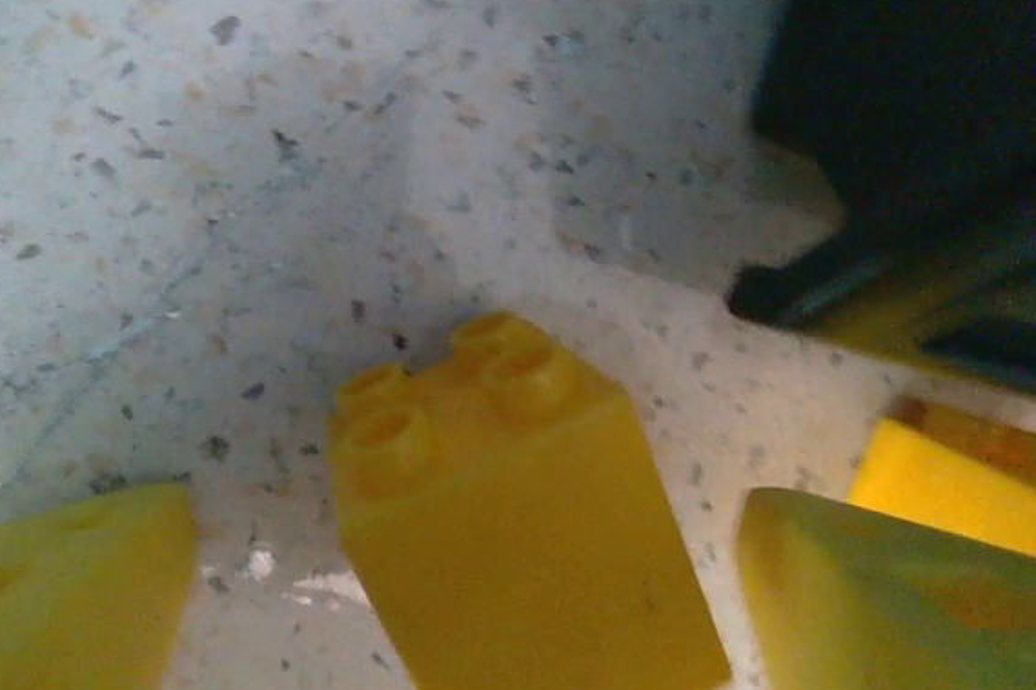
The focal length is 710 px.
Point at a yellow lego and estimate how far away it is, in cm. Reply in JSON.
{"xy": [518, 539], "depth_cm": 7.1}
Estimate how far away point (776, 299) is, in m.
0.072
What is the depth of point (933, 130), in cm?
7.2
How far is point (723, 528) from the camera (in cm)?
11.3
